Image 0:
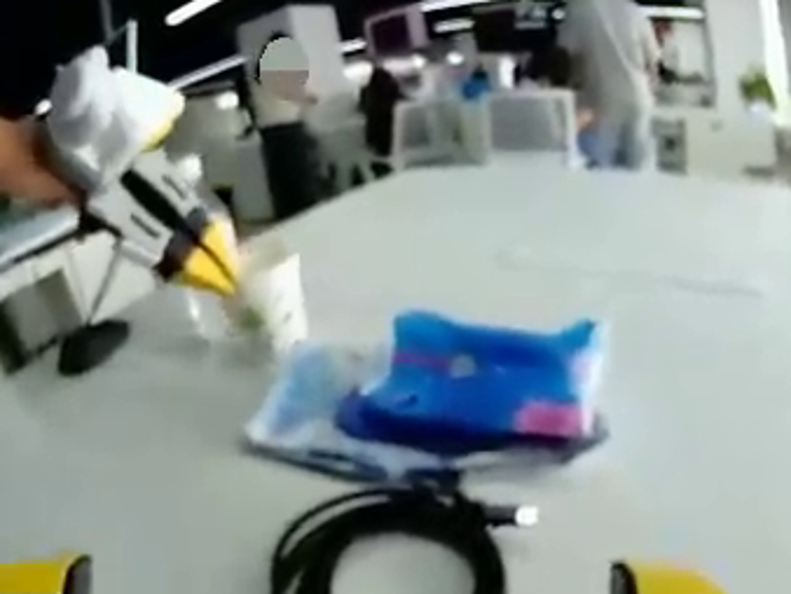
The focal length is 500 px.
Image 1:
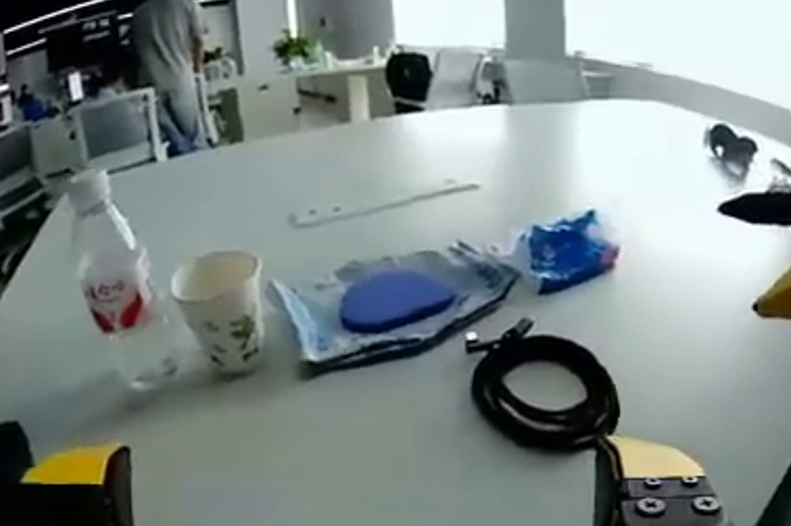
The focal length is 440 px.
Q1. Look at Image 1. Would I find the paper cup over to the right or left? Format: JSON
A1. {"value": "left"}

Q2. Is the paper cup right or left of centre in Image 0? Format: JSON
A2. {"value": "left"}

